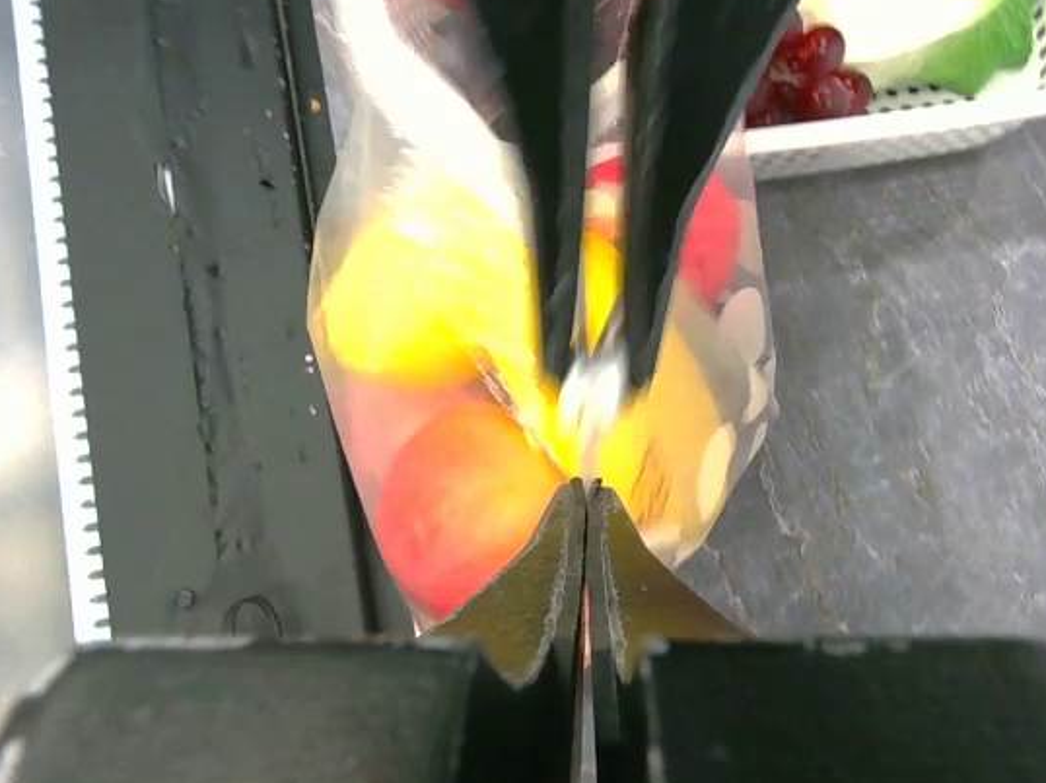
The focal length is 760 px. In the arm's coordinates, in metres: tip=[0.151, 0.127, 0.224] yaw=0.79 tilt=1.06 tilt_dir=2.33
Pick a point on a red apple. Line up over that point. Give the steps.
Red apple: pixel (469, 490)
Spot straight below the gripper: (563, 539)
Error right in the picture ≈ -0.028 m
Error up in the picture ≈ 0.009 m
Picture right, in the arm's axes = (cos(yaw), sin(yaw)) = (cos(0.79), sin(0.79)) = (0.704, 0.710)
Picture up, in the arm's axes = (-sin(yaw), cos(yaw)) = (-0.710, 0.704)
Move = error right * picture right + error up * picture up = -0.028 * (0.704, 0.710) + 0.009 * (-0.710, 0.704) = (-0.026, -0.014) m
Target = tip + move = (0.151, 0.127) + (-0.026, -0.014) = (0.125, 0.113) m
Distance to move = sqrt((-0.026)^2 + (-0.014)^2) = 0.030 m
Lined up before the move (within 0.02 m)? 0.030 >= 0.02, so no
